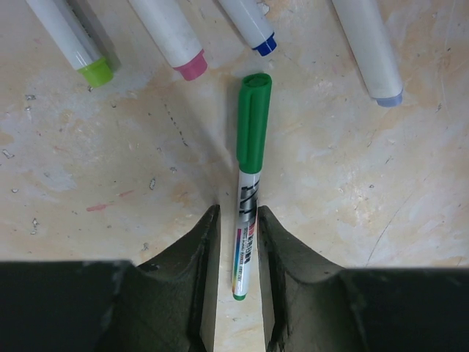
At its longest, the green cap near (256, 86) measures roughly 4.2 cm.
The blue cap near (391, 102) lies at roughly 12.1 cm from the camera.
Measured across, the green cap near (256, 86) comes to 1.1 cm.
